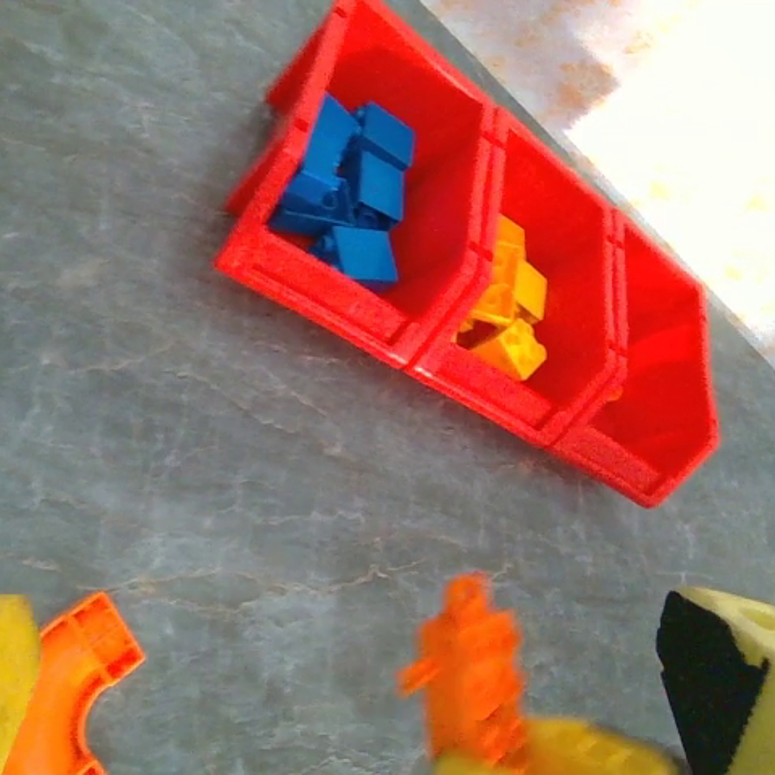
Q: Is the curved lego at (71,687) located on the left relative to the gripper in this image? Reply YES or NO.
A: YES
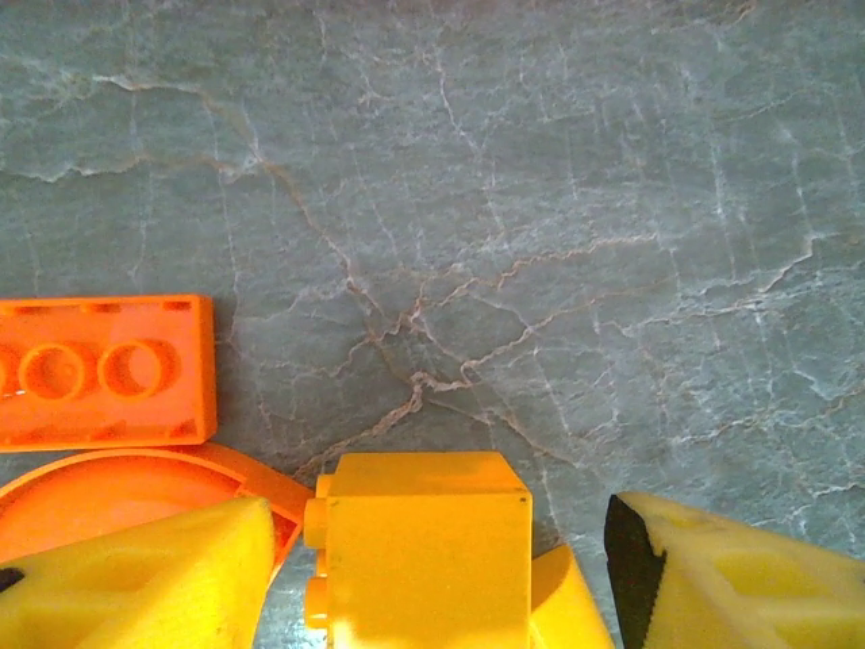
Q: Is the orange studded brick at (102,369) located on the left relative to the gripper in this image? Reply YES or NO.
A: YES
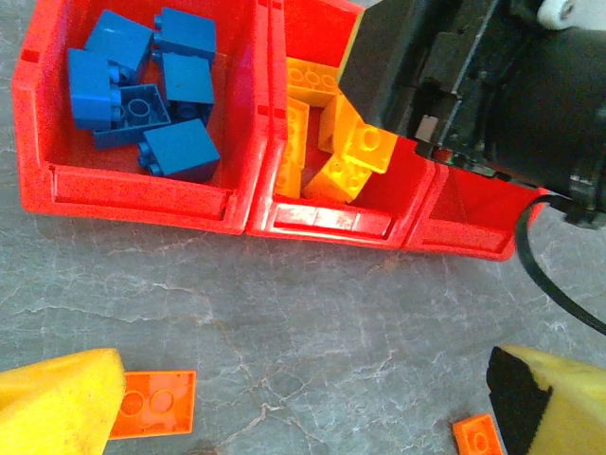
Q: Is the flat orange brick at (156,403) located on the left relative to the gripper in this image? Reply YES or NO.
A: YES
